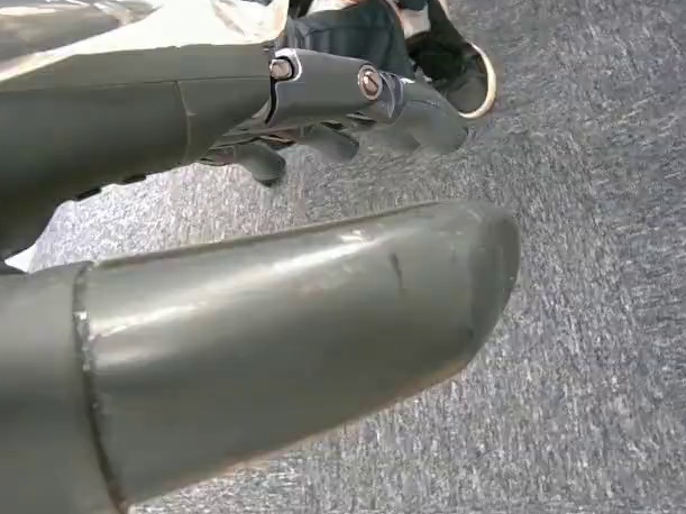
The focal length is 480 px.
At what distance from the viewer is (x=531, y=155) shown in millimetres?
681

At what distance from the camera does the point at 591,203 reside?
2.010 feet

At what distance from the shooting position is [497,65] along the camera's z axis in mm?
769

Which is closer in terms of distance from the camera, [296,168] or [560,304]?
[560,304]

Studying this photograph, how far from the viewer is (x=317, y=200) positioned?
0.855 meters

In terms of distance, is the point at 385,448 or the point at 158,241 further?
the point at 158,241

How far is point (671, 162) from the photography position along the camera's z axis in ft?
1.908

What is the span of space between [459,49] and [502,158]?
0.184m

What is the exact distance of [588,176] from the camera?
0.628 m

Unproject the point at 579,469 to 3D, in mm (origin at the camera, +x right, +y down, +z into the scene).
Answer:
(255, 229, 515)

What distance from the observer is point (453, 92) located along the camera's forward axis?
2.509 feet

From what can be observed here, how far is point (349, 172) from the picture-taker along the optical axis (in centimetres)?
84.1

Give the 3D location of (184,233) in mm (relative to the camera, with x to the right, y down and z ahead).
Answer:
(-332, -48, 1006)

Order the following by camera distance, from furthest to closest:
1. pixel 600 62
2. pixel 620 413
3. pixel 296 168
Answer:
pixel 296 168 > pixel 600 62 > pixel 620 413

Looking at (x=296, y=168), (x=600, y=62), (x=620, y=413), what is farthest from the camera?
(x=296, y=168)

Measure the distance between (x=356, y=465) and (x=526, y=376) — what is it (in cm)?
25.2

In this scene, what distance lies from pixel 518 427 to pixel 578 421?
0.217 ft

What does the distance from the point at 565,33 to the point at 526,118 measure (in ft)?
0.510

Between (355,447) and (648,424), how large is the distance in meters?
0.351

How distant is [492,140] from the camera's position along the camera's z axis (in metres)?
0.723

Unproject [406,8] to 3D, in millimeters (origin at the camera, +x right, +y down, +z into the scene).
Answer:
(89, -348, 668)

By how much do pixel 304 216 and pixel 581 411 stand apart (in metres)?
0.523

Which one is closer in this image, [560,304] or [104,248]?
[560,304]
